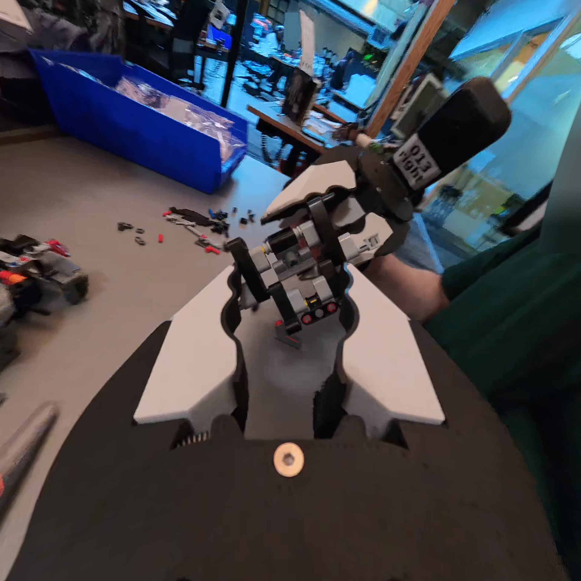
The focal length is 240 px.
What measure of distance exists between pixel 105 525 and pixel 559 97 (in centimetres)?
485.4

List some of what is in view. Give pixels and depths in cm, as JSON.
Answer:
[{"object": "worktop", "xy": [94, 201], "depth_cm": 33.7}, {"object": "grey-and-black lego subassembly", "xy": [295, 270], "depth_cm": 14.4}]

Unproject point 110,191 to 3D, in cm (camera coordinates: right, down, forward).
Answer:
(-26.9, -14.9, 36.5)

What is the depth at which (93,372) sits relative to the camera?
8.05 inches

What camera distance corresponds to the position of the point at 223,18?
271.8 cm

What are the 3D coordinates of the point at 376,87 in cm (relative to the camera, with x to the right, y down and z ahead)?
(163.9, -384.4, 462.5)

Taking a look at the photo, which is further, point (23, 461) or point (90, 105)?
point (90, 105)

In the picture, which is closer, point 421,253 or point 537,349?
point 537,349

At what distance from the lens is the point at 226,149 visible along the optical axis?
1.719 feet

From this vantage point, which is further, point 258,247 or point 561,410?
point 561,410

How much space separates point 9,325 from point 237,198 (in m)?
0.404

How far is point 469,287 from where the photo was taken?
32.6 centimetres

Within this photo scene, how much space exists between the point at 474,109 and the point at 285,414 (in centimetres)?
28.8

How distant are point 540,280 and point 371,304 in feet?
0.878

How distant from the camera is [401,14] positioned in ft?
14.426

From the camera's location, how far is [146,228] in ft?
1.129

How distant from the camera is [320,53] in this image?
4.888 m

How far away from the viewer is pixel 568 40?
2.705 meters
